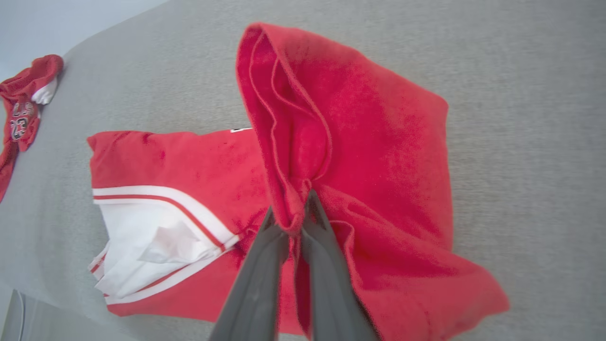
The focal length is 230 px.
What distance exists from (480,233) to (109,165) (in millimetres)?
298

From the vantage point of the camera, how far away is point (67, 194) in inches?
11.35

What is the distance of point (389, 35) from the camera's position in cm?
18.4

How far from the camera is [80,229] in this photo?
265 millimetres

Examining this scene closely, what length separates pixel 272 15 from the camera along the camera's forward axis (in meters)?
0.240

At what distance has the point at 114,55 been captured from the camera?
13.44 inches

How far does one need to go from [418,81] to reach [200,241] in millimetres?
199

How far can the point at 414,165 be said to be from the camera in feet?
0.441

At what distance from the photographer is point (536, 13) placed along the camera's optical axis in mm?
152

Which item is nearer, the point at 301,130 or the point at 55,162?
the point at 301,130

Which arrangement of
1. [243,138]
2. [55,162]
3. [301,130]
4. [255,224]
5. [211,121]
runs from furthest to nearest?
[55,162], [211,121], [243,138], [255,224], [301,130]

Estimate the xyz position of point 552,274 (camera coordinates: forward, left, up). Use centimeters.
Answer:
(11.8, -13.7, -4.8)

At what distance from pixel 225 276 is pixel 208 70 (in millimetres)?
211

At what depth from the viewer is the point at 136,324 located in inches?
8.15

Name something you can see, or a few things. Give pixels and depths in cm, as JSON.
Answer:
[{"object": "garment", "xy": [369, 141], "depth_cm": 13.4}]

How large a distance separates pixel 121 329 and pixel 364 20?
36.9 cm

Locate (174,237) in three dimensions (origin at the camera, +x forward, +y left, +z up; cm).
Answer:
(17.6, 9.9, -3.9)

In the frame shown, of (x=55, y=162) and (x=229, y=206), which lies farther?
(x=55, y=162)
